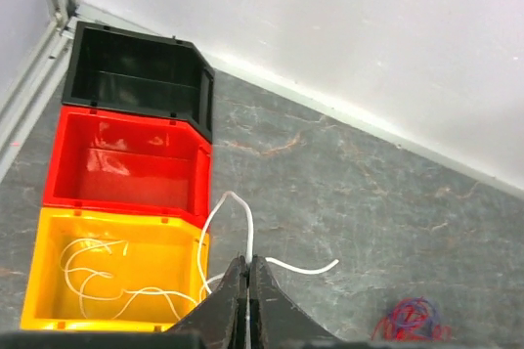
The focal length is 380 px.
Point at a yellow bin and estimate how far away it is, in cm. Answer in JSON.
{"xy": [102, 266], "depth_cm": 45.1}
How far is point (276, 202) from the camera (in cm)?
54.5
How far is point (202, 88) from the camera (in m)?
0.525
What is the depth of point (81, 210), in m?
0.392
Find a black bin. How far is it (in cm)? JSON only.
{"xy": [123, 70], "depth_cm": 53.0}
